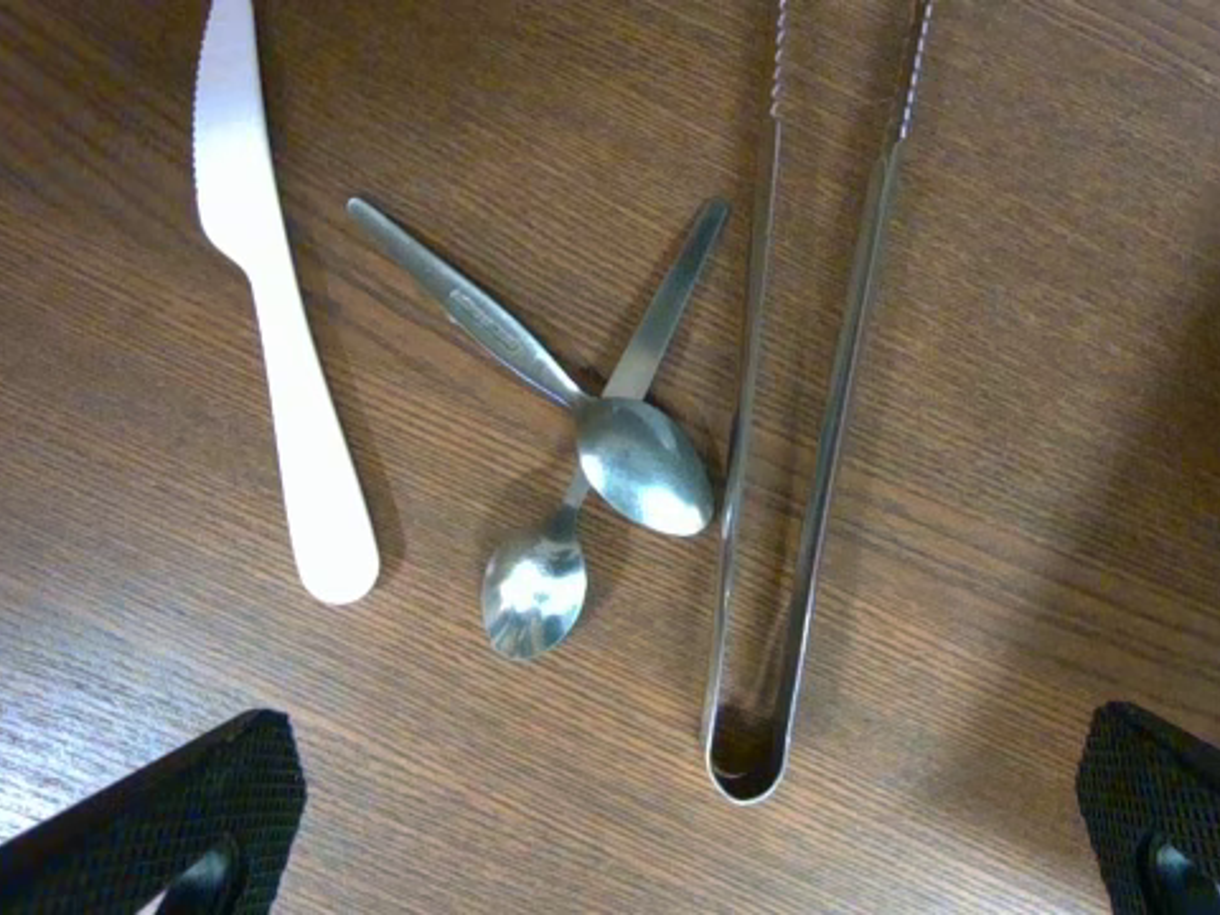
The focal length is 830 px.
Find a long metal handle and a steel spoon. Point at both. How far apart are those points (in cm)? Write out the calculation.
Long metal handle: at (476, 313), depth ≈ 22.9 cm
Steel spoon: at (639, 458), depth ≈ 22.0 cm
Offset across the image ≈ 6.1 cm
Depth offset = 22.9 - 22.0 = 0.9 cm
Distance = √(offset across the image² + depth offset²) = √(6.1² + 0.9²) = 6.2 cm
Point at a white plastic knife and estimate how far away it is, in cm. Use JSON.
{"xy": [240, 207], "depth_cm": 22.6}
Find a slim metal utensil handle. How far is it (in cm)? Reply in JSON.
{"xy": [748, 786], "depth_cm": 22.9}
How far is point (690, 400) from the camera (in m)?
0.232
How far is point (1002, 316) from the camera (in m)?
0.236
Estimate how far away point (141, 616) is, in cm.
22.5
